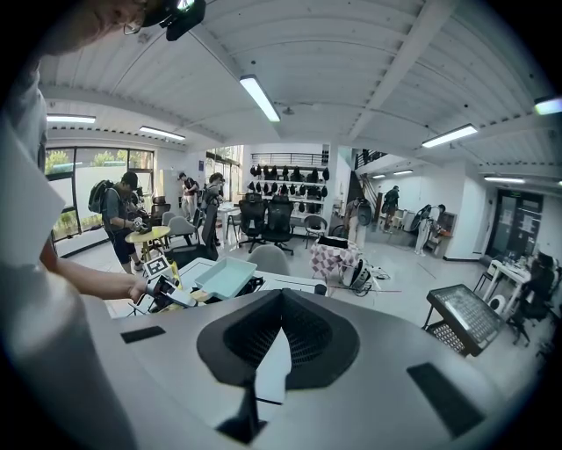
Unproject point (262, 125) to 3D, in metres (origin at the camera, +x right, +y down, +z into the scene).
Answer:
(-0.468, -2.517, 2.881)

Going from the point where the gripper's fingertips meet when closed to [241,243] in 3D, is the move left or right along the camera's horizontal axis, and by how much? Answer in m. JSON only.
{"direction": "left", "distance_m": 0.849}

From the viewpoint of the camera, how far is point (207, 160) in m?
4.600

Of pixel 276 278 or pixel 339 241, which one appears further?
pixel 339 241

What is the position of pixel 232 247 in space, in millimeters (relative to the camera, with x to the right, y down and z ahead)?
(-1063, 487, 2748)

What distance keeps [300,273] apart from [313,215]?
1520 millimetres

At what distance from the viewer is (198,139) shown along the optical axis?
11.503 ft

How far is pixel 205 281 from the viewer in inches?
17.23

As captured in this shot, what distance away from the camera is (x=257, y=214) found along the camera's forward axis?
2408 millimetres

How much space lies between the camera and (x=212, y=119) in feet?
8.108

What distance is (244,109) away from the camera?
6.820ft

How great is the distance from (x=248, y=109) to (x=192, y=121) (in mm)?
1516

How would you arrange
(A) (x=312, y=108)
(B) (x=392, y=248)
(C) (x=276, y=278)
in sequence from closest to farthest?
(C) (x=276, y=278), (A) (x=312, y=108), (B) (x=392, y=248)

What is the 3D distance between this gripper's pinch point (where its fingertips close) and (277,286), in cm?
53.9

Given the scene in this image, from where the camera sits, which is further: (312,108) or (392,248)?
(392,248)

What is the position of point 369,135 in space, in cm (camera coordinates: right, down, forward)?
(226.8, -230.5, 268.5)

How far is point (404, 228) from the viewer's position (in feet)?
12.728

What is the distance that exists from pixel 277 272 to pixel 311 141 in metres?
3.581

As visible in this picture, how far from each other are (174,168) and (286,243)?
452.5 centimetres

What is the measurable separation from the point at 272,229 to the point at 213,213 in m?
1.464

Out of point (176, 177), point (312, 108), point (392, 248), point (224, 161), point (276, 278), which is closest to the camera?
point (276, 278)

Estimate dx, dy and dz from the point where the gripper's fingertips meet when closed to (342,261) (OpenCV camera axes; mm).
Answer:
(656, 334, 1200)

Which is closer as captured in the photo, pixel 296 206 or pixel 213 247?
pixel 213 247

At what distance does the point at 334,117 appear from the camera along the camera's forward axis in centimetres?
225.1

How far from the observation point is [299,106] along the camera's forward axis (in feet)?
6.677

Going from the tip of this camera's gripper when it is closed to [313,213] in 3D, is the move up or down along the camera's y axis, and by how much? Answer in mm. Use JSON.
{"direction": "up", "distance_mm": 340}

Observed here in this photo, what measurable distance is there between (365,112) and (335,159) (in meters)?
1.439
